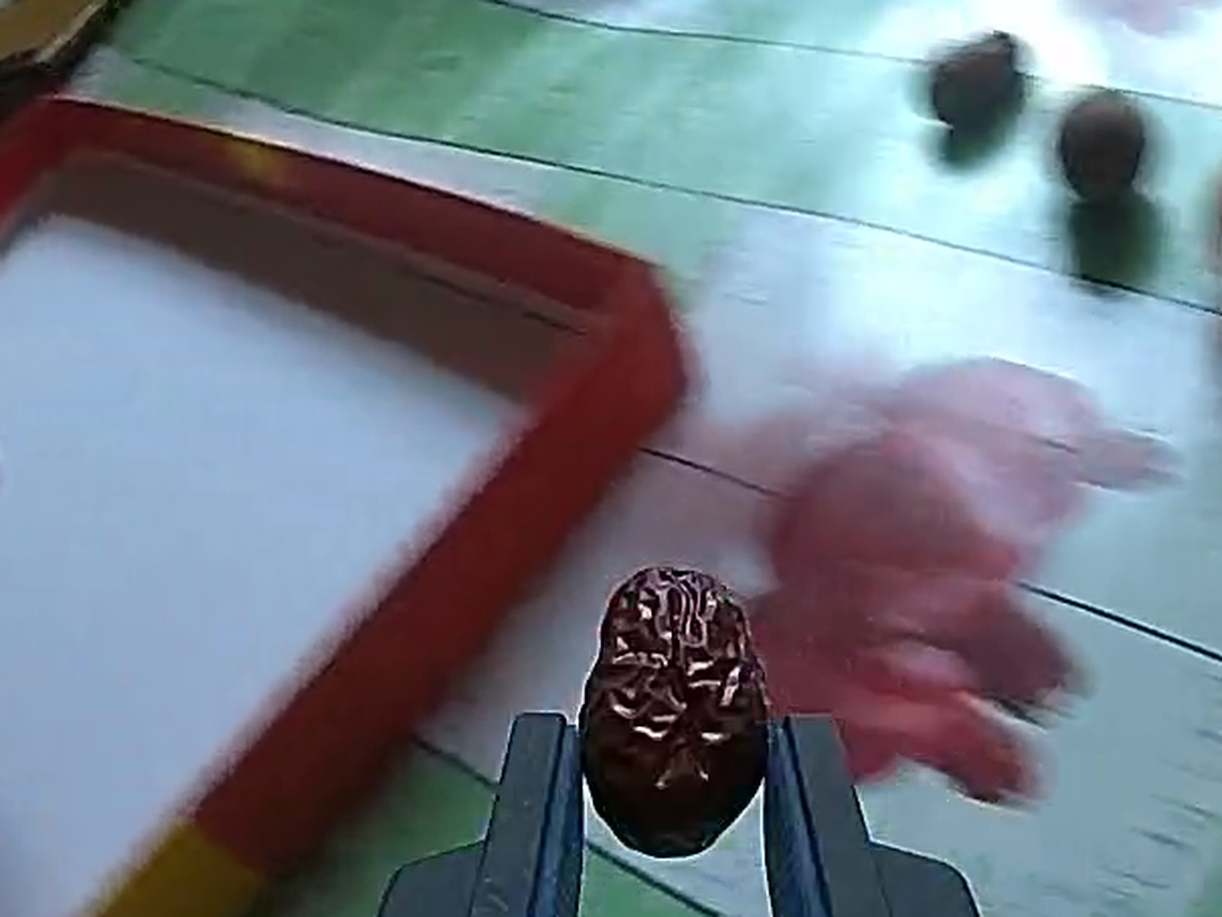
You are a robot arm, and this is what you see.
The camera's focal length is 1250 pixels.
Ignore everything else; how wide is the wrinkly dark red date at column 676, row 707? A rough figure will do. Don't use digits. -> Two centimetres
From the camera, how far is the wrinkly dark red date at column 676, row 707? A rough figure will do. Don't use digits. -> Twelve centimetres
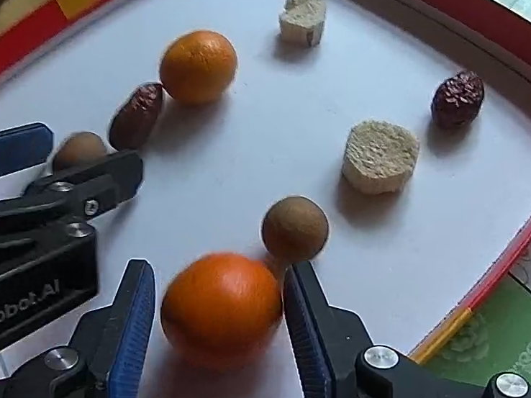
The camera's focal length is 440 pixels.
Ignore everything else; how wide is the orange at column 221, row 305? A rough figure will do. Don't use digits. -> Three centimetres
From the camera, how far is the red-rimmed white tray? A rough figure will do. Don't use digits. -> Fourteen centimetres
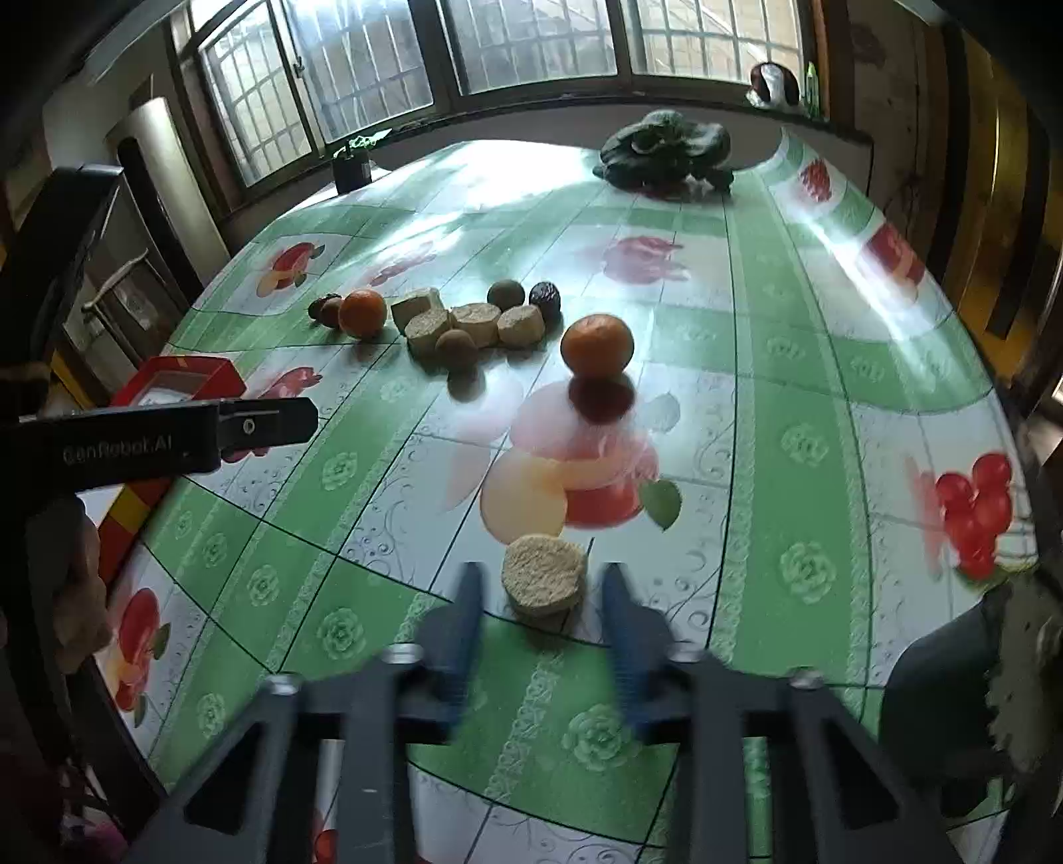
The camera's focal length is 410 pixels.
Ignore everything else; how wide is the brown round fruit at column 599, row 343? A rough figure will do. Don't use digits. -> Three centimetres
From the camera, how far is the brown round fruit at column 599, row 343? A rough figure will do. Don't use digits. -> Seventeen centimetres
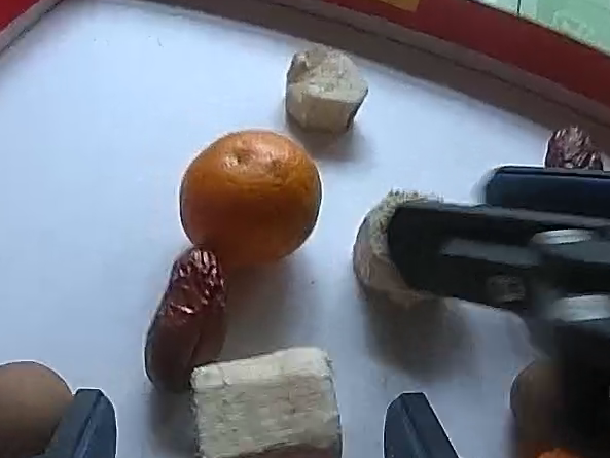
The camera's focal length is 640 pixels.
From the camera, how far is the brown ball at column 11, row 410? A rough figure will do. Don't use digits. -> Twelve centimetres
